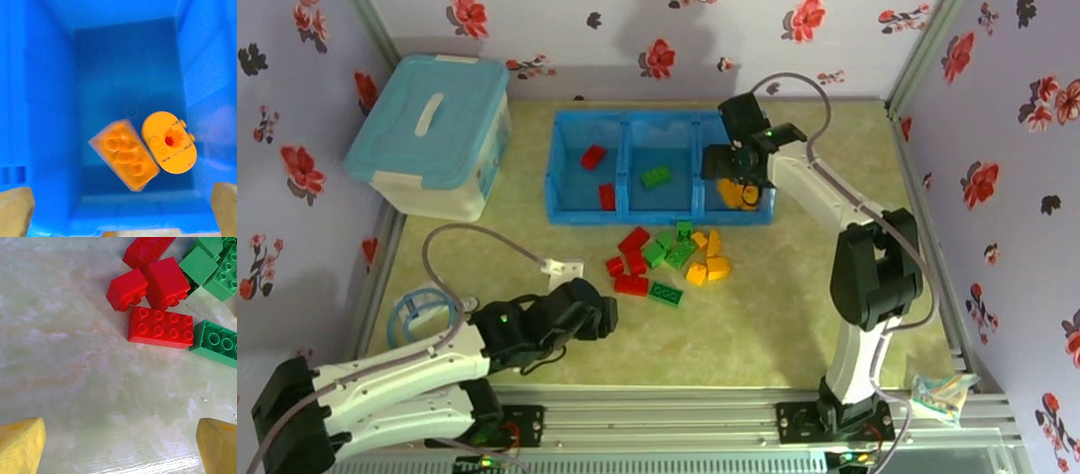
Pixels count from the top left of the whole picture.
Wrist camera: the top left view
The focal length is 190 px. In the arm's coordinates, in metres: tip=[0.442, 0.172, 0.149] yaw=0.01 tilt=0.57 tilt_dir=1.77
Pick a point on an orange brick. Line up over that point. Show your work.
Orange brick: pixel (124, 154)
Where the gripper would land: (132, 170)
Gap right in the image: about -0.006 m
Gap up in the image: about 0.014 m
Image right, in the arm's axes = (cos(yaw), sin(yaw)) = (cos(0.01), sin(0.01)) = (1.000, 0.010)
Image up, in the arm's axes = (-sin(yaw), cos(yaw)) = (-0.010, 1.000)
Move = gap right * image right + gap up * image up = -0.006 * (1.000, 0.010) + 0.014 * (-0.010, 1.000) = (-0.006, 0.014) m
Target = tip + move = (0.442, 0.172) + (-0.006, 0.014) = (0.436, 0.186) m
Distance to move = sqrt((-0.006)^2 + 0.014^2) = 0.015 m
Lined up before the move (within 0.02 m)? 0.015 < 0.02, so yes
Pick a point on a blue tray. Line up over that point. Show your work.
Blue tray: pixel (38, 98)
Where the gripper would land: (132, 170)
Gap right in the image: about -0.063 m
Gap up in the image: about 0.059 m
Image right, in the arm's axes = (cos(yaw), sin(yaw)) = (cos(0.01), sin(0.01)) = (1.000, 0.010)
Image up, in the arm's axes = (-sin(yaw), cos(yaw)) = (-0.010, 1.000)
Move = gap right * image right + gap up * image up = -0.063 * (1.000, 0.010) + 0.059 * (-0.010, 1.000) = (-0.064, 0.058) m
Target = tip + move = (0.442, 0.172) + (-0.064, 0.058) = (0.378, 0.230) m
Distance to move = sqrt((-0.064)^2 + 0.058^2) = 0.086 m
Lined up before the move (within 0.02 m)? 0.086 >= 0.02, so no
